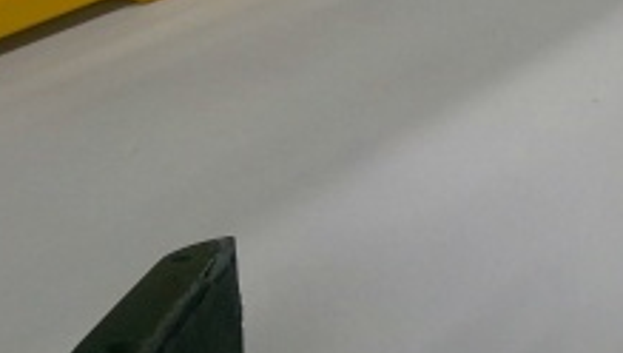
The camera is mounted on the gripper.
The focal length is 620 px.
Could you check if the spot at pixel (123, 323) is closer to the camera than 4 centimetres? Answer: nope
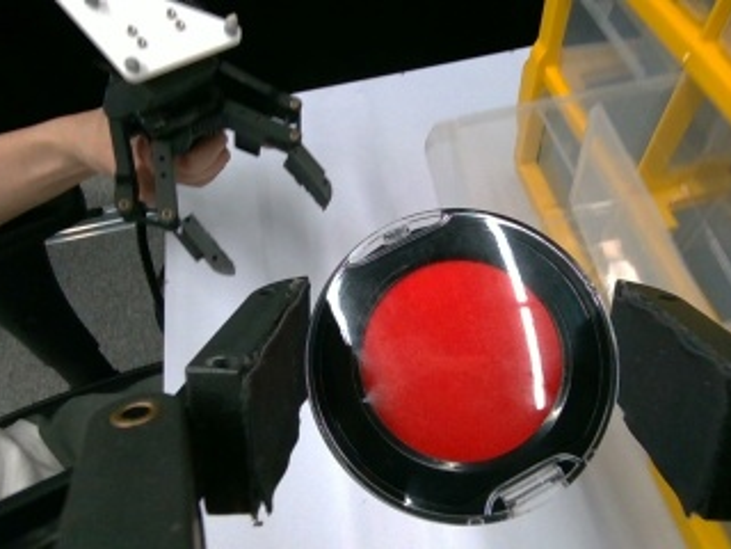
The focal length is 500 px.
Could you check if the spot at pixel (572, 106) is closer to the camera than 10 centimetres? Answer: nope
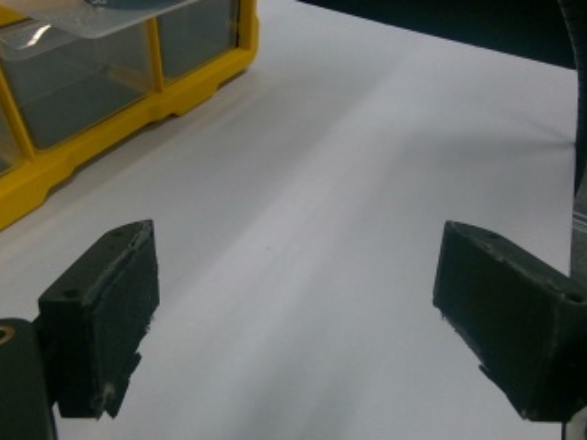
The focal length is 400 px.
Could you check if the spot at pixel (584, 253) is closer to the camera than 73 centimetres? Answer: nope
